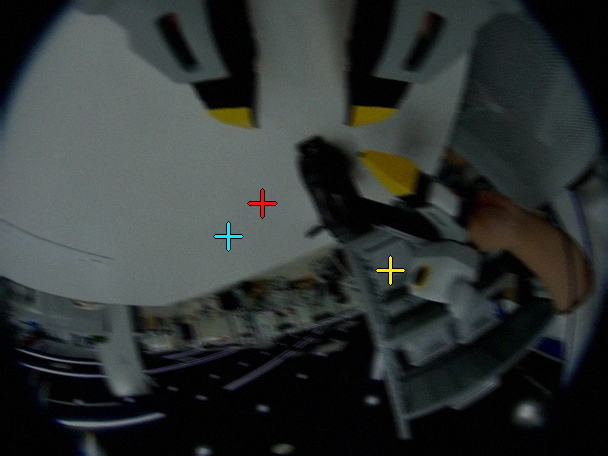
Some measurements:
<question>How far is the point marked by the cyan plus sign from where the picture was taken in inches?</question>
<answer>12.1 inches.</answer>
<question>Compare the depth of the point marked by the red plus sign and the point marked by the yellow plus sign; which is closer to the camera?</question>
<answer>The point marked by the red plus sign.</answer>
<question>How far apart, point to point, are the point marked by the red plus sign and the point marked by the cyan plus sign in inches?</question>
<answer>4.0 inches.</answer>
